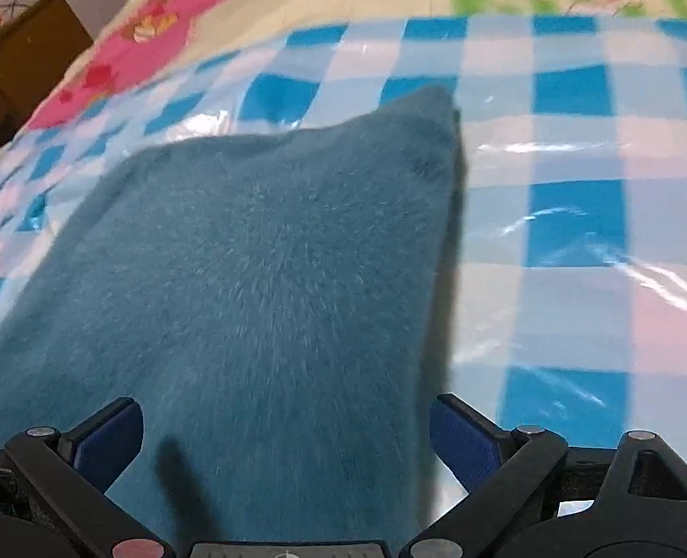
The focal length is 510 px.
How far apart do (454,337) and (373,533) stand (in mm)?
106

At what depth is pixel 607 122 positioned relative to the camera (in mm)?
266

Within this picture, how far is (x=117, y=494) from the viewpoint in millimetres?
153

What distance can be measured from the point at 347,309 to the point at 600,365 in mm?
110

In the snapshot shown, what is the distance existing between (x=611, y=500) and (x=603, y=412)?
0.130 m

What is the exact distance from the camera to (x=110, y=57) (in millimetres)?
731

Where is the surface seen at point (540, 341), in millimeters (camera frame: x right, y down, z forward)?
(86, 27, 208)

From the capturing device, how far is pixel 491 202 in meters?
0.266

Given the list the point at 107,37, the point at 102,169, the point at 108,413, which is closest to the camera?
the point at 108,413

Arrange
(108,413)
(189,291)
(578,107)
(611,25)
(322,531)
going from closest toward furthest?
(108,413) → (322,531) → (189,291) → (578,107) → (611,25)

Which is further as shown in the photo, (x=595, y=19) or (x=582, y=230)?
(x=595, y=19)

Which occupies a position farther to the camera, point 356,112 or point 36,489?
point 356,112

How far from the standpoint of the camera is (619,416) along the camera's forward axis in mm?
174

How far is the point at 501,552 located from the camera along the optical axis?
5.6 centimetres

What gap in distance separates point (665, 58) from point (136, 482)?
39.4 centimetres

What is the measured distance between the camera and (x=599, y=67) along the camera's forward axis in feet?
0.968

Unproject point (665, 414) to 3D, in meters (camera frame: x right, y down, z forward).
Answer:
(0.128, 0.052, 0.166)

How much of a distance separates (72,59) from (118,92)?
0.775m

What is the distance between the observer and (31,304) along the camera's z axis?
21.7cm

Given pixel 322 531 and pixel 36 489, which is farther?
pixel 322 531

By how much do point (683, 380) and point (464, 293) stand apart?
0.112 meters

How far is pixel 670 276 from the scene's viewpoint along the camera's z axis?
199 millimetres

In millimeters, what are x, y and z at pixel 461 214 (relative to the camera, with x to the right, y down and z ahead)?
(64, -35, 269)
